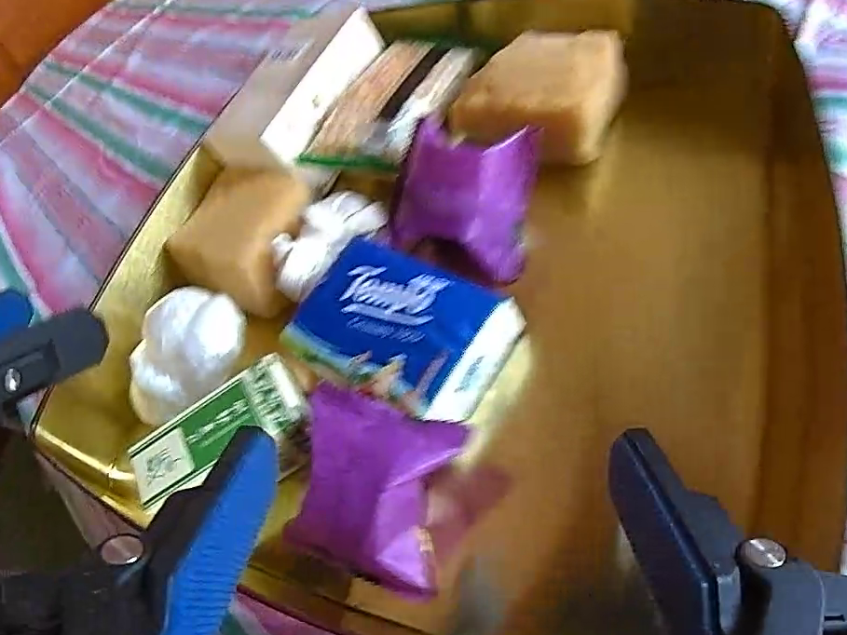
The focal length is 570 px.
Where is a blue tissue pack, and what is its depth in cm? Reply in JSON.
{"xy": [404, 326], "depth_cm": 18.5}
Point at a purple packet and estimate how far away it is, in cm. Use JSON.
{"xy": [375, 492], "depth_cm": 14.8}
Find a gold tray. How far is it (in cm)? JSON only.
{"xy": [687, 338], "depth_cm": 18.9}
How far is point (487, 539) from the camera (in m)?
0.169
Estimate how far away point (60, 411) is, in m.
0.189
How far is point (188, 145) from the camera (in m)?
0.360
